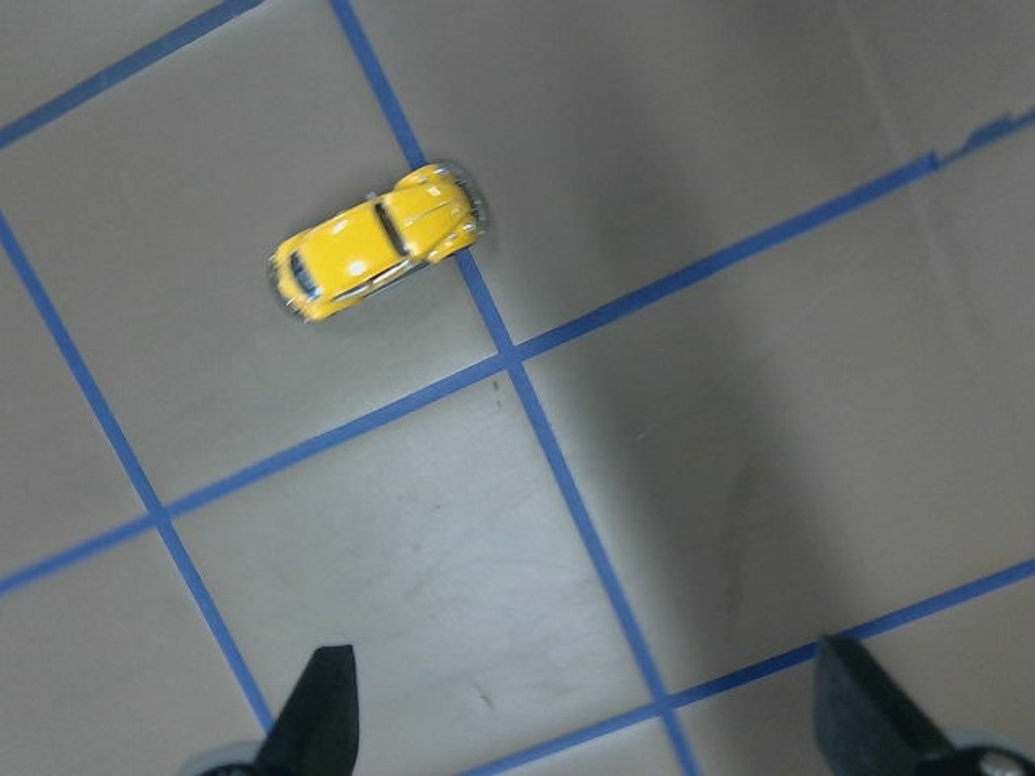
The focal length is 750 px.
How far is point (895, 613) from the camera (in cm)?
45.3
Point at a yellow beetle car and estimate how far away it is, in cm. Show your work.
Pixel: (405, 230)
Opposite edges: (277, 295), (475, 190)
Span in pixels = sqrt((475 - 277)^2 + (295 - 190)^2) = 224 px
Physical span: about 12.5 cm
Depth = focal length * physical span / span in pixels = 750 * 12.5 / 224 = 41.9 cm
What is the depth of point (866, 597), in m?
0.452
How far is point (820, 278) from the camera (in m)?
0.420
